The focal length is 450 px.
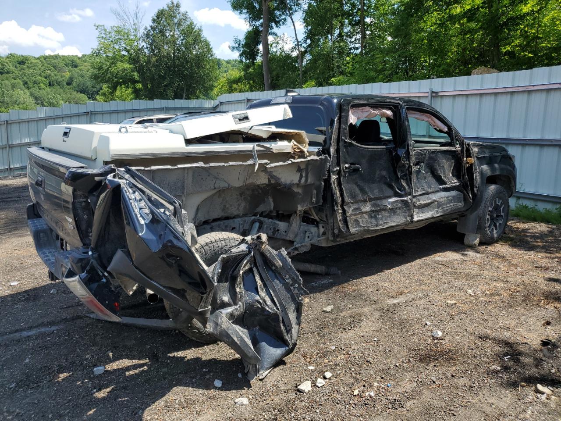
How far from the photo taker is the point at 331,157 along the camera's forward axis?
4.51m

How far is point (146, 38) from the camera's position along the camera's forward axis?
115ft

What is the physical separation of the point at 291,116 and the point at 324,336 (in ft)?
6.96

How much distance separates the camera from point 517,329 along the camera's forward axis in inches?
154

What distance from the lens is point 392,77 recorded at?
2058 centimetres

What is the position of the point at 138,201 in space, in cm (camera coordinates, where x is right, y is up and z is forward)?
(-87, 6, 275)

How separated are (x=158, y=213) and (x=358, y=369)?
1.85 metres

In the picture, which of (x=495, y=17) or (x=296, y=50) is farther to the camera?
(x=296, y=50)

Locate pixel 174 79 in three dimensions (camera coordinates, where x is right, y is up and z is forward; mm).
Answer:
(-8290, 10239, 35094)

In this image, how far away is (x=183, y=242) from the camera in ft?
8.94

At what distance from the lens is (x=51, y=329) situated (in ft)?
13.0

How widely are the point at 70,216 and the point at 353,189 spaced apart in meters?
2.71

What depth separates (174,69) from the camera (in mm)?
34969

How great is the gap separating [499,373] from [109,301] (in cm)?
274

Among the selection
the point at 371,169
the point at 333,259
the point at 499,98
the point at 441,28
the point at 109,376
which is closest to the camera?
the point at 109,376

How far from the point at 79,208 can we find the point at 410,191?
358 cm

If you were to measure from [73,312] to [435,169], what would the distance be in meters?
4.35

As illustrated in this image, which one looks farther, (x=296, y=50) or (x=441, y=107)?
(x=296, y=50)

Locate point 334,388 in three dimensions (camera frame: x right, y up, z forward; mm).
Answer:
(371, -1217, 3082)

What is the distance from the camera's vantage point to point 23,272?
5391 mm

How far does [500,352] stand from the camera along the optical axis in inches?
138

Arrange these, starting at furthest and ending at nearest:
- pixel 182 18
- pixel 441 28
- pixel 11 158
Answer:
pixel 182 18, pixel 441 28, pixel 11 158

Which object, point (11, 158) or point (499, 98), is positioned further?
point (11, 158)
